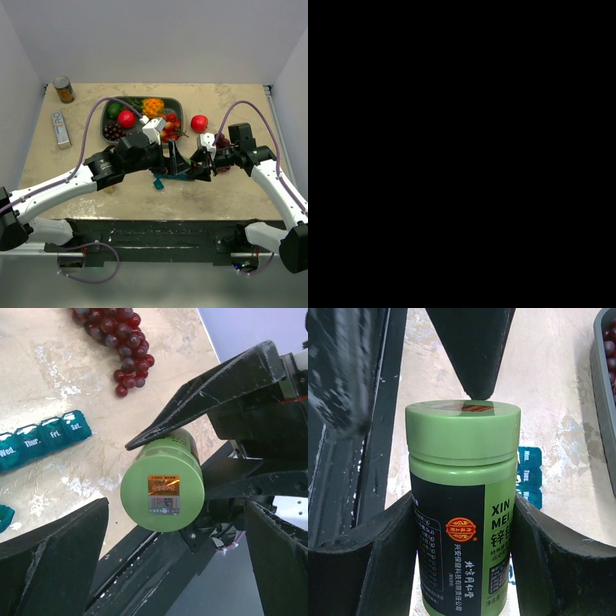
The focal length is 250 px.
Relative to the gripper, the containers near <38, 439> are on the left.
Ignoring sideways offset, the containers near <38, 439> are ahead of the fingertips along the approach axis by 5.6 in.
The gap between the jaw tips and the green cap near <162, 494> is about 0.4 in.
